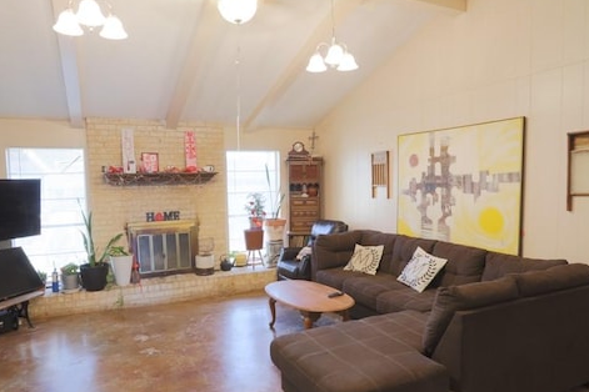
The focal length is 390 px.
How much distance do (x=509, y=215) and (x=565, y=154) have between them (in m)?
0.67

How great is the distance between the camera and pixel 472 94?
393cm

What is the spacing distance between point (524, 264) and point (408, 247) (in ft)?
3.91

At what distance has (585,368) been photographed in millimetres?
2712

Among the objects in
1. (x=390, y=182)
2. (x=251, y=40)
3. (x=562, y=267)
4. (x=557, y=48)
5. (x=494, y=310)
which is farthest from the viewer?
(x=390, y=182)

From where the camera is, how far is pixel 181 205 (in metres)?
5.65

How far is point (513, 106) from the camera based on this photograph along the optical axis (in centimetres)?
357

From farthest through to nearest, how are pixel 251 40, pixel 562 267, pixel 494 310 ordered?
pixel 251 40 → pixel 562 267 → pixel 494 310

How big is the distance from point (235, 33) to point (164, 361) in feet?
10.4

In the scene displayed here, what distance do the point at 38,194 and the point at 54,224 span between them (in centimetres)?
78

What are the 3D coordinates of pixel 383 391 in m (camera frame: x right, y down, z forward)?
(0.44, 0.98, 1.95)

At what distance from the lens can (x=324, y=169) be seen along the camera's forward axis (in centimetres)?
631

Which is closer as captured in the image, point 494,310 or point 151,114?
point 494,310

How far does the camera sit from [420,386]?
6.71 ft

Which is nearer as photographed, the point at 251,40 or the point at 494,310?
the point at 494,310

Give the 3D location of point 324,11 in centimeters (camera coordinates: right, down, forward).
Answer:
(28, -177, 389)

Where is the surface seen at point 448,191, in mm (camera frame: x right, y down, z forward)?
(1576, -40, 4148)

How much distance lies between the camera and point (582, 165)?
10.2 ft

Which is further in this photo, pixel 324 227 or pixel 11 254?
pixel 324 227

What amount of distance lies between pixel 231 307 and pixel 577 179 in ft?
11.7

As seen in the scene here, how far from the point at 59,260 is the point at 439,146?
489 centimetres

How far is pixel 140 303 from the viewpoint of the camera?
473 centimetres

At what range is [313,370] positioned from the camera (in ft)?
7.07
